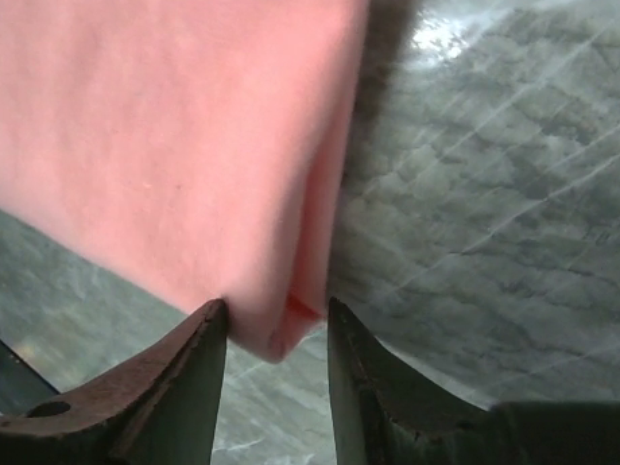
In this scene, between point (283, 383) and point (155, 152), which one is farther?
point (283, 383)

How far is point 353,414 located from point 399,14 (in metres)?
0.07

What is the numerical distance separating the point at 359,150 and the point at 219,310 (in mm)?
56

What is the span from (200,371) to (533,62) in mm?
88

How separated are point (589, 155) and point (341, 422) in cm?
6.9

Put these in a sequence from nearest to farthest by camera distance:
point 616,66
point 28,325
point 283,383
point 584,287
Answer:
point 616,66, point 584,287, point 283,383, point 28,325

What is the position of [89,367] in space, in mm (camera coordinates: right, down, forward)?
(-123, 75, 289)

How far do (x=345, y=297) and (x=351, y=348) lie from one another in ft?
0.14

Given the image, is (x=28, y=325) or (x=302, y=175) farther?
(x=28, y=325)

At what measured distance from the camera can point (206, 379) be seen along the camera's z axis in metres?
0.12

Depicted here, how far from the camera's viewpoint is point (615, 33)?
0.09 meters

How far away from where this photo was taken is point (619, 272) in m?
0.10

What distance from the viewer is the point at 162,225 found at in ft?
0.48

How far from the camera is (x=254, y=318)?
0.463 ft

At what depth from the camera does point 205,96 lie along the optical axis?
0.12 metres

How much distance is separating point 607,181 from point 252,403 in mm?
155

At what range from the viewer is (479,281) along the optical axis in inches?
4.79

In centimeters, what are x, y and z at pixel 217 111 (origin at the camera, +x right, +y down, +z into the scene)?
(-2.1, -2.7, 12.0)

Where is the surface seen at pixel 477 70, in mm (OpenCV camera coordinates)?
(31, -30, 99)

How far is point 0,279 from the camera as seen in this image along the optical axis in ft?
0.98

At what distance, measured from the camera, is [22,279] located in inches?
11.03

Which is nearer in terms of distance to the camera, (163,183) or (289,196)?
(289,196)

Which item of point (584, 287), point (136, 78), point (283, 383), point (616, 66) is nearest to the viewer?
point (616, 66)
